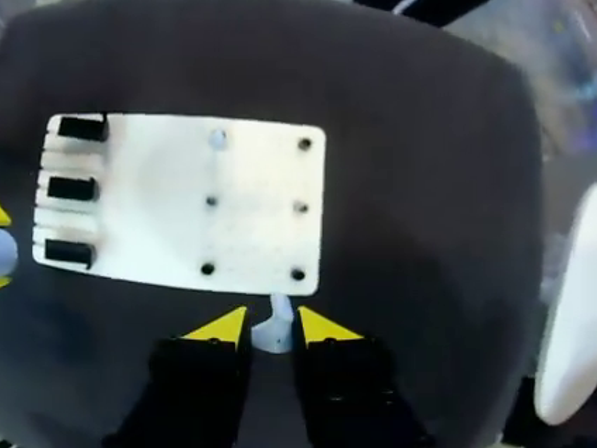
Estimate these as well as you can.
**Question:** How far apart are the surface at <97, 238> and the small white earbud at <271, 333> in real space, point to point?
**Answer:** 212 millimeters

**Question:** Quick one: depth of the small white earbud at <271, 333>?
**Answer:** 129 millimeters

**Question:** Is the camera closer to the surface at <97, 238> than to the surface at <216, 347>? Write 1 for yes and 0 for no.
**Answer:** 0

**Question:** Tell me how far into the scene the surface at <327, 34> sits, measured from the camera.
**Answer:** 285 millimeters

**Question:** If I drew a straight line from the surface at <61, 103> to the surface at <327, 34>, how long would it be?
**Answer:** 312 millimeters

